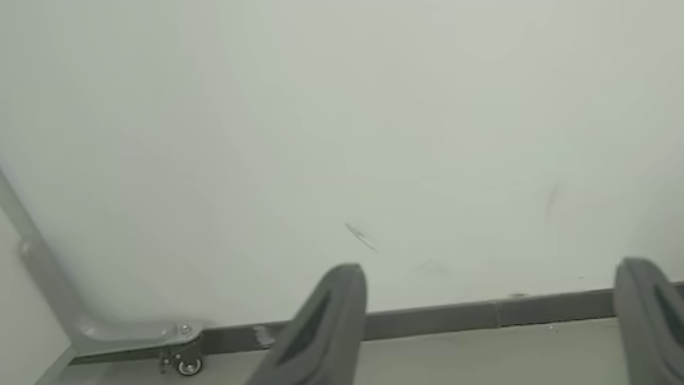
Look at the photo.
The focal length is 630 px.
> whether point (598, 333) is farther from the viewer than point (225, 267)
No
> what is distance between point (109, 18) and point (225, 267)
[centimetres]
35.0
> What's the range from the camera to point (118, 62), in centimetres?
86.2
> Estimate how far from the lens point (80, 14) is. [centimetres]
84.6
